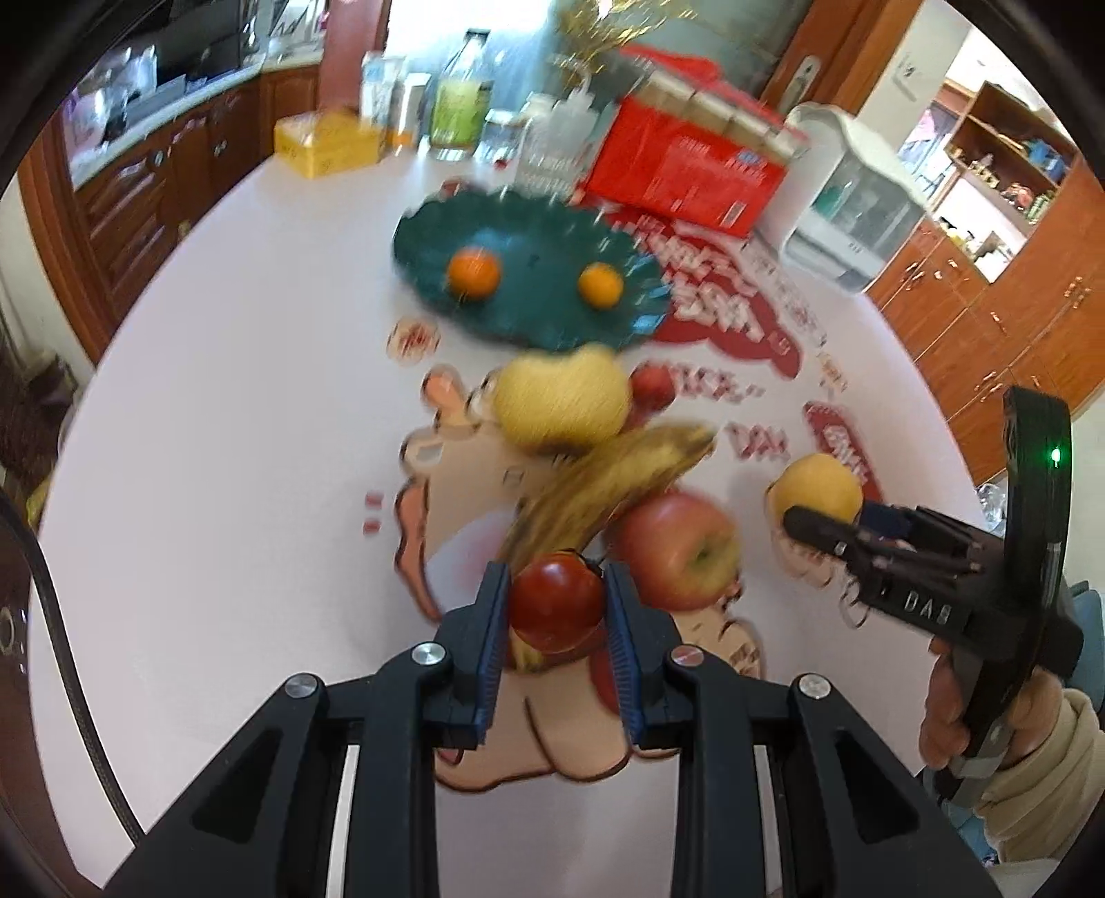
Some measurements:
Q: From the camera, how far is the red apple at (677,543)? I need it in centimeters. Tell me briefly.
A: The camera is 18.6 centimeters from the red apple at (677,543).
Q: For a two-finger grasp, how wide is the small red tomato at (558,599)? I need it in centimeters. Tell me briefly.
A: Roughly 2.6 centimeters.
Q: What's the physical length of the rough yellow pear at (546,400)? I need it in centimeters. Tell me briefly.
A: It measures roughly 7.2 centimeters.
